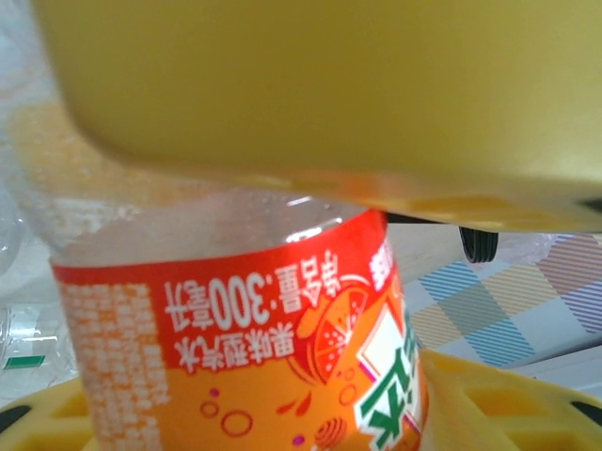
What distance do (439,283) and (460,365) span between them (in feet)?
2.07

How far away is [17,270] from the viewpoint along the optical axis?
275mm

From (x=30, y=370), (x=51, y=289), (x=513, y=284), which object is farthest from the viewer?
(x=513, y=284)

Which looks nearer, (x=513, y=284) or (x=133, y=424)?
(x=133, y=424)

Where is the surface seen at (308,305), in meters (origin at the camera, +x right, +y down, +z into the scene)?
(0.002, 0.011, 0.052)

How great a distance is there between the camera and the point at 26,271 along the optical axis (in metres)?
0.28

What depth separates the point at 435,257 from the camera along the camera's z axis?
38.5 cm

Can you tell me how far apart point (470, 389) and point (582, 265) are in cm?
63.3

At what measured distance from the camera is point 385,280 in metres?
0.06

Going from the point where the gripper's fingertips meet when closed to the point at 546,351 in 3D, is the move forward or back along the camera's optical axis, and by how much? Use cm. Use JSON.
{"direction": "forward", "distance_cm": 53.4}

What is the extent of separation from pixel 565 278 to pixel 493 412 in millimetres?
632

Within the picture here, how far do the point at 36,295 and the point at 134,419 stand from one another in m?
0.28

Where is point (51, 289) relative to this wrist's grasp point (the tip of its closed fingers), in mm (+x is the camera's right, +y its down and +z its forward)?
(-191, 14, 192)

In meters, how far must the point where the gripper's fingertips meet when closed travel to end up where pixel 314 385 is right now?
0.04

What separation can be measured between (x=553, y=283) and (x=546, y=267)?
3.1 centimetres

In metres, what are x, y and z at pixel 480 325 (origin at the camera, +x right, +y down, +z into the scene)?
(0.333, 0.179, 0.662)

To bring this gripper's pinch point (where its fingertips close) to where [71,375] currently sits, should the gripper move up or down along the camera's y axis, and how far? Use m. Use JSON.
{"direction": "down", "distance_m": 0.073}

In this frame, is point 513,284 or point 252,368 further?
point 513,284

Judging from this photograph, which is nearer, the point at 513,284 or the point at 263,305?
the point at 263,305

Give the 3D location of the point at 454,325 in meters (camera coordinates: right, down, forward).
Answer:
(0.296, 0.184, 0.683)

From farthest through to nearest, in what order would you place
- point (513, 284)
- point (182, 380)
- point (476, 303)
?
point (476, 303) → point (513, 284) → point (182, 380)

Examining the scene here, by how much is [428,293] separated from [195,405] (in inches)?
27.02

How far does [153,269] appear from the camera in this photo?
5.0 centimetres

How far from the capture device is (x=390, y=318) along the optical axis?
61mm

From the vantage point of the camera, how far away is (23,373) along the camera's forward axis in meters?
0.24

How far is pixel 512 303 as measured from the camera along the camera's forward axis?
622 mm

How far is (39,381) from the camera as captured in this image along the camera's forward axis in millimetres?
249
